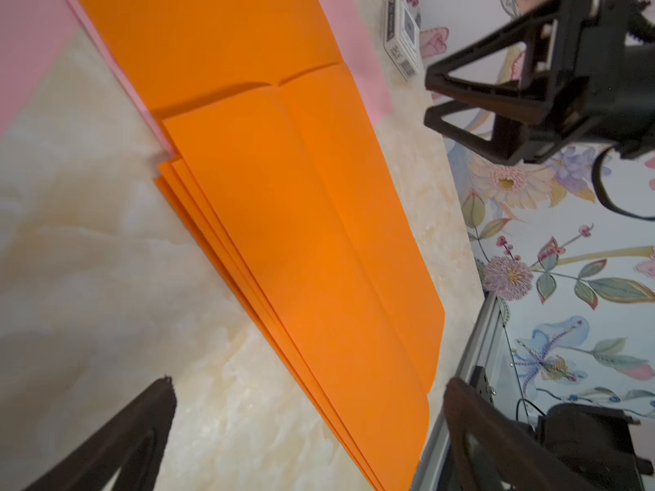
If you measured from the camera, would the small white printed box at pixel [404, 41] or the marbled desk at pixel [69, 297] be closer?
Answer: the marbled desk
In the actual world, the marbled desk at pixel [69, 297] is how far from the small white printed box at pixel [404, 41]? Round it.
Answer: 43 centimeters
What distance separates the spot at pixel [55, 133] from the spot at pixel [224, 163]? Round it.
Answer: 7 centimeters
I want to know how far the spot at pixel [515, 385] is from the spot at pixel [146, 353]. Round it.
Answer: 72 centimeters
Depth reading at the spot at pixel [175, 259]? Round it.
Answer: 13 centimeters
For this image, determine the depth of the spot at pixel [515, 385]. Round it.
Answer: 61 centimeters
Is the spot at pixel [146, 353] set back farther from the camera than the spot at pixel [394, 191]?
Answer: no
